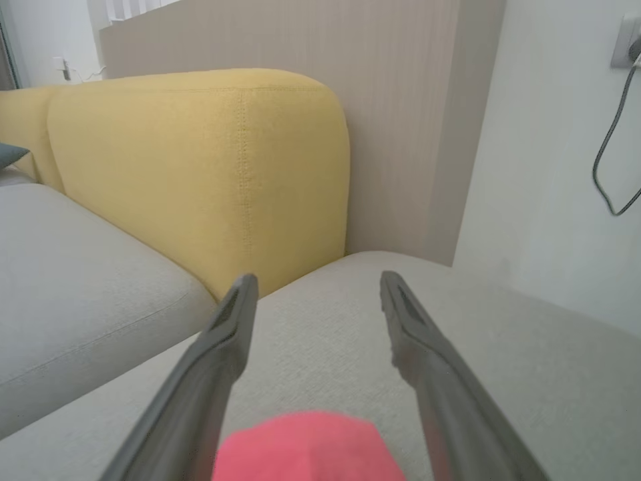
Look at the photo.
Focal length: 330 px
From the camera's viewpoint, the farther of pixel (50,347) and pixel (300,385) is pixel (50,347).
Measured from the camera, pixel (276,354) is 0.354 m away.
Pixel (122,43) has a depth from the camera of 1.239 m.
